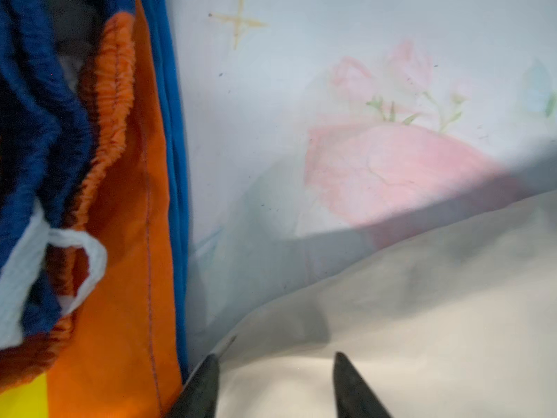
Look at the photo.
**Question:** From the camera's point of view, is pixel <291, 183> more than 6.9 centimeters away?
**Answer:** yes

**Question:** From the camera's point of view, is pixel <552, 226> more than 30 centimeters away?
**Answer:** no

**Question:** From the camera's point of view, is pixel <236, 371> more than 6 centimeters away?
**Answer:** yes

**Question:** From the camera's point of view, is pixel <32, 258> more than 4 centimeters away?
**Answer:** yes

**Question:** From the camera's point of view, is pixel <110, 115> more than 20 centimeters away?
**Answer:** no

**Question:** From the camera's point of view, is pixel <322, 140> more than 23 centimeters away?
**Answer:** no

